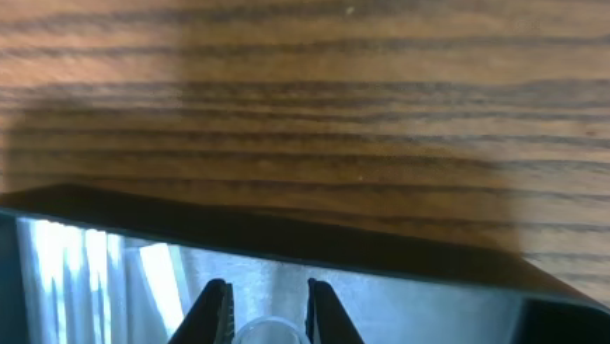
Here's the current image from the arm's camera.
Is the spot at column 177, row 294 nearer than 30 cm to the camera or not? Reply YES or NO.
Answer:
YES
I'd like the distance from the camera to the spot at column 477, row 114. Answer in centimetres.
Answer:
roughly 14.2 cm
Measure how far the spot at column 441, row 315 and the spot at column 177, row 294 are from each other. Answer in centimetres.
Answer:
roughly 8.9 cm
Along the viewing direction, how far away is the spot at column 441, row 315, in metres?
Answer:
roughly 0.156 m
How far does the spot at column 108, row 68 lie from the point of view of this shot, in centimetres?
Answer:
roughly 14.1 cm
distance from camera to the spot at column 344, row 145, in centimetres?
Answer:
roughly 14.4 cm
